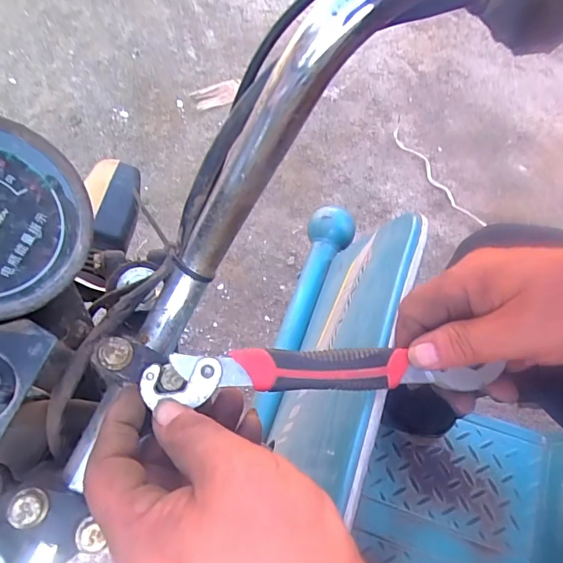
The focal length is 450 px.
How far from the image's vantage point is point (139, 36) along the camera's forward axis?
1.522m

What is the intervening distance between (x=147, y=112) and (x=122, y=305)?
1.270m

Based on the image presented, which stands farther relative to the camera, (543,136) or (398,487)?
(543,136)

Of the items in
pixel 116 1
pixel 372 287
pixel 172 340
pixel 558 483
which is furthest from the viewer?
pixel 116 1

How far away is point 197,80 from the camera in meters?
1.416

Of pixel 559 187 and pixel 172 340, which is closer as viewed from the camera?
pixel 172 340

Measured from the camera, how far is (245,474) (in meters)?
0.172

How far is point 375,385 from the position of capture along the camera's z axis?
247 millimetres

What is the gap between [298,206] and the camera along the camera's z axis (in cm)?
119.3

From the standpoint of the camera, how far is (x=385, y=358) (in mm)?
250

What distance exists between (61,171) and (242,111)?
90mm

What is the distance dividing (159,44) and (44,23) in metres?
0.425

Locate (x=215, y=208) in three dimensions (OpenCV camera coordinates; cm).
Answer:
(-3.3, -3.7, 22.5)

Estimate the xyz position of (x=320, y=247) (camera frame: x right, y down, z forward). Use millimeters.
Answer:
(47, -40, 529)

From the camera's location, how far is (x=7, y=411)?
19.7cm

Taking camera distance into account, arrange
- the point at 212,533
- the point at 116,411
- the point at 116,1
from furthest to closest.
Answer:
the point at 116,1 > the point at 116,411 > the point at 212,533

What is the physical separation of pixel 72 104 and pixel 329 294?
51.64 inches

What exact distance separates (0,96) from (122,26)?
47.0 cm

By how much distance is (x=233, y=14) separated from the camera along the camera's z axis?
59.52 inches

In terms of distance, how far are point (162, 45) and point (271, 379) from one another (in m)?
1.550

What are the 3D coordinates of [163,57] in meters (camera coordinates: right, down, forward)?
(-0.381, -0.724, 1.443)

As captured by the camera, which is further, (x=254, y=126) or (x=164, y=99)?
(x=164, y=99)

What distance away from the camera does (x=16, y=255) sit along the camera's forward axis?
20.6cm
